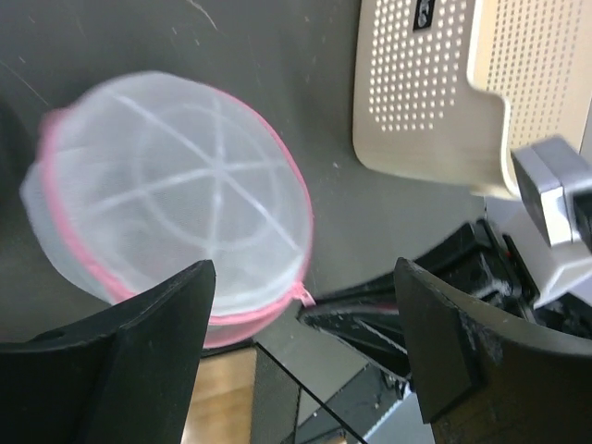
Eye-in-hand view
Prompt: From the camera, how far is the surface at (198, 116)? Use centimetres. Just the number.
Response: 22.0

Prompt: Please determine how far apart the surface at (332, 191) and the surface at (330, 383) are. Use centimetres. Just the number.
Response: 27.6

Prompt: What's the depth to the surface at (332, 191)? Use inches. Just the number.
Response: 17.8

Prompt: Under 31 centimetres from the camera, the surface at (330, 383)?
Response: No

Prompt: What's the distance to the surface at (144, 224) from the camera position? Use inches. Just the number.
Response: 7.5

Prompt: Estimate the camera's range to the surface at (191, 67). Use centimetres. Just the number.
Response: 32.5

